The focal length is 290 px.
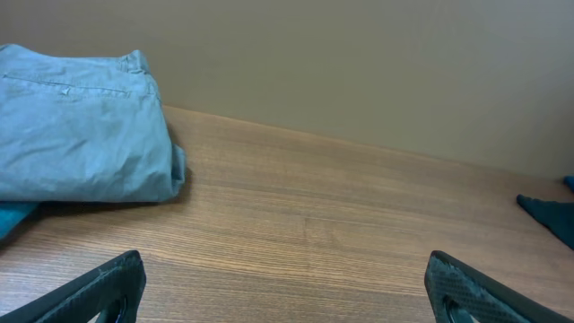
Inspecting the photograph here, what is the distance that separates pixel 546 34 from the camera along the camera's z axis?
524 millimetres

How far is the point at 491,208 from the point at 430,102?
23.1 cm

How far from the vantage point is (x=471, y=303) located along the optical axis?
0.073m

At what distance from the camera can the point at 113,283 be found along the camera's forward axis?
0.257 feet

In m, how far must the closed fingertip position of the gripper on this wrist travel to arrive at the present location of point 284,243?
0.249

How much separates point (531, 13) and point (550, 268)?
425 mm

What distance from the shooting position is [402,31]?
0.516 m

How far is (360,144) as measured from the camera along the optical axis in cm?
63.2

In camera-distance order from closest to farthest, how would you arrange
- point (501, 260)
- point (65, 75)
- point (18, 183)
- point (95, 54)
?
point (18, 183) → point (65, 75) → point (501, 260) → point (95, 54)

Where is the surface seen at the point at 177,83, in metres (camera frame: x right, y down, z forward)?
(-0.214, -0.152, 0.561)

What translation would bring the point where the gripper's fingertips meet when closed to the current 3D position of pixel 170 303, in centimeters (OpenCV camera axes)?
(-9.9, 8.7, 15.2)

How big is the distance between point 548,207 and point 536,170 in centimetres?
19.8

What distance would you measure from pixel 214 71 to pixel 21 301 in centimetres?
43.5

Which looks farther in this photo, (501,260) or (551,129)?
(551,129)

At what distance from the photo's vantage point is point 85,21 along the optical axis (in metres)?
0.493

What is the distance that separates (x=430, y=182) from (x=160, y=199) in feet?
1.555

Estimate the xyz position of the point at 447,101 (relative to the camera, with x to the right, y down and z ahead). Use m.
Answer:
(0.327, -0.124, 0.594)

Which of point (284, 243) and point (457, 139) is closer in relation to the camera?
point (284, 243)

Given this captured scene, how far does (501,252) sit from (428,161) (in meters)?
0.263

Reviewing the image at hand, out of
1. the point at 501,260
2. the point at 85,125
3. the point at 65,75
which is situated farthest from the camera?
the point at 501,260

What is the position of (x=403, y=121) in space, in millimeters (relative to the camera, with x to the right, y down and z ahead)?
(245, -87, 617)

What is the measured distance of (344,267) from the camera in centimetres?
32.7

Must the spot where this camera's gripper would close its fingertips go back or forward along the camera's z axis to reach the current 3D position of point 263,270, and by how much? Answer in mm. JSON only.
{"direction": "forward", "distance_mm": 203}

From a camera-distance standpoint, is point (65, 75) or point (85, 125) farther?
point (65, 75)

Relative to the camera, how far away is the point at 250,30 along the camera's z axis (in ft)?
1.671

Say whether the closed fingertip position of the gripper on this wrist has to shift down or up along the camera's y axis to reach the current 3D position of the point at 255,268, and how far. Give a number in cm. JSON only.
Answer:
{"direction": "down", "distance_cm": 7.5}

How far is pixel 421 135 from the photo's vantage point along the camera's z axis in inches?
25.13
